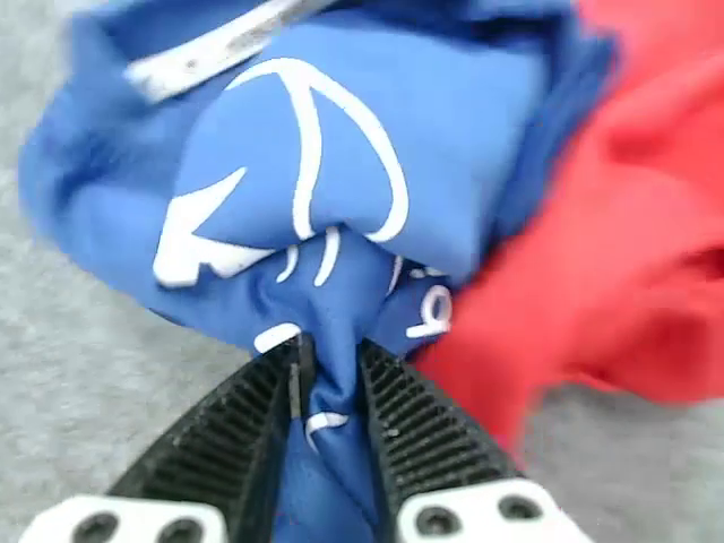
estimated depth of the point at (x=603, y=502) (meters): 0.214
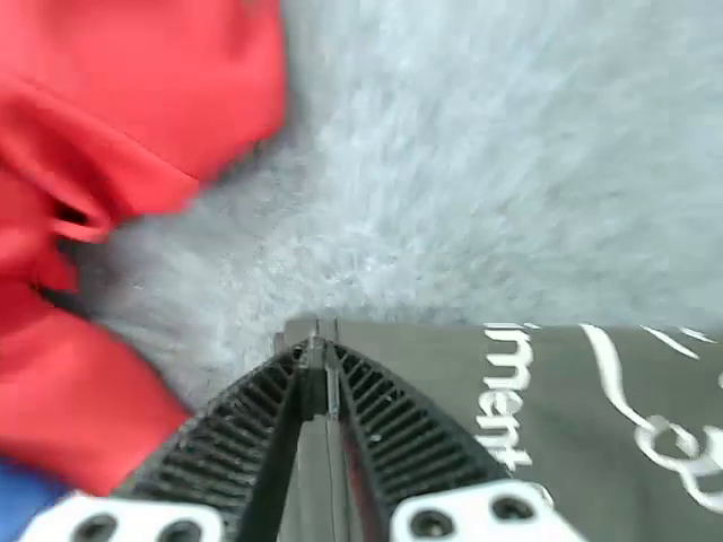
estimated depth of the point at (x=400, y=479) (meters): 0.081
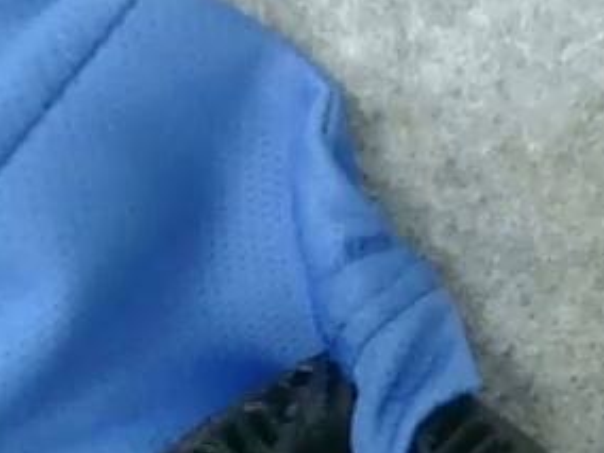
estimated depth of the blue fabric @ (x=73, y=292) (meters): 0.130
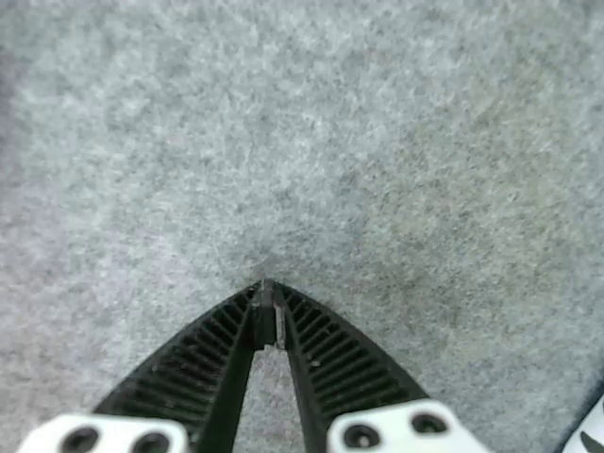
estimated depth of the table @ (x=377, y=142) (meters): 0.142
